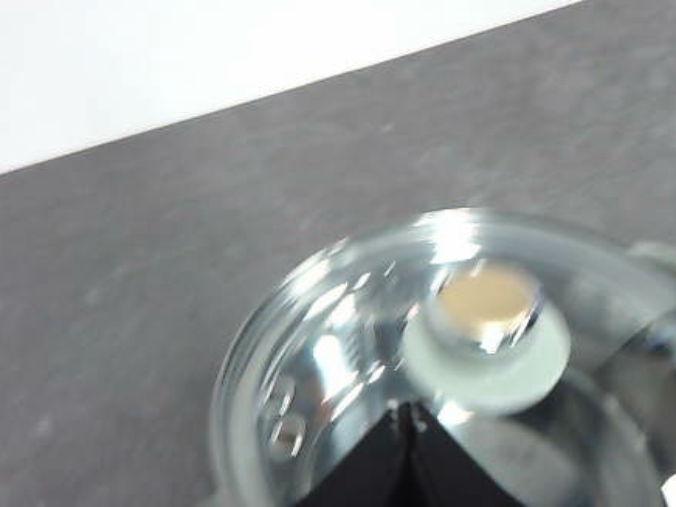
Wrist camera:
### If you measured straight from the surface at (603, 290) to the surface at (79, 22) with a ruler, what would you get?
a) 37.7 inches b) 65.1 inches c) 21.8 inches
c

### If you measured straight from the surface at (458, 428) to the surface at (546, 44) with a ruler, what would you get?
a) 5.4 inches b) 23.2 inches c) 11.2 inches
b

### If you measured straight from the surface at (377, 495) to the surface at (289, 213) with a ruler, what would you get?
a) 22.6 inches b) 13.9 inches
a

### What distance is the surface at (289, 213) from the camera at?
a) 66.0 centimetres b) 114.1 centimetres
a

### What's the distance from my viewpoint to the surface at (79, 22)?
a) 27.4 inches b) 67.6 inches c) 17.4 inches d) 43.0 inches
a

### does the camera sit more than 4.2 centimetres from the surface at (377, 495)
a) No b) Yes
b

